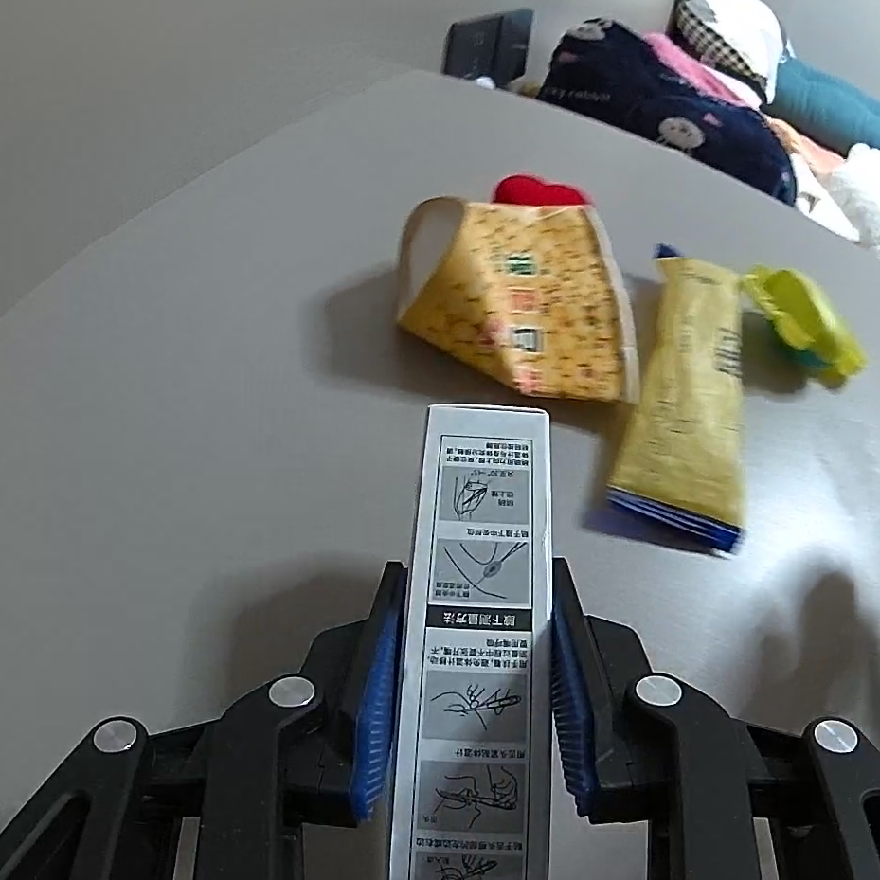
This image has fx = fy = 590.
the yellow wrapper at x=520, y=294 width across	0.09 m
